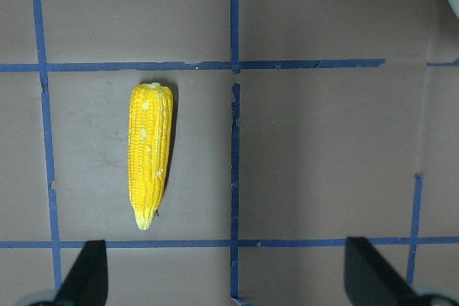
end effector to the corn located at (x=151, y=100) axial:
302 mm
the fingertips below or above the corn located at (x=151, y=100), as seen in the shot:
below
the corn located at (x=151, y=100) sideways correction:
60 mm to the left
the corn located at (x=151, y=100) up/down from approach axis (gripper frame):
35 mm up
